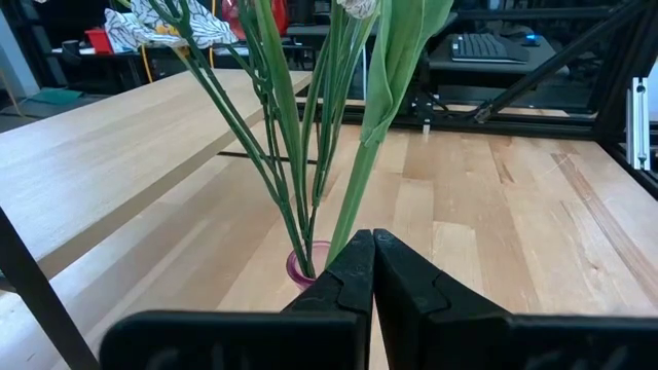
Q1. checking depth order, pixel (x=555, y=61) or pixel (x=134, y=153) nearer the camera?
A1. pixel (x=134, y=153)

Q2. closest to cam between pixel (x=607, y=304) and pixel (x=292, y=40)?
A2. pixel (x=607, y=304)

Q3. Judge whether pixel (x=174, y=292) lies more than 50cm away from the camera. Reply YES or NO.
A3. NO

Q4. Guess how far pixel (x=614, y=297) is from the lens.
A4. 30.5cm

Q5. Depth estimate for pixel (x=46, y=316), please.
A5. 15.1cm

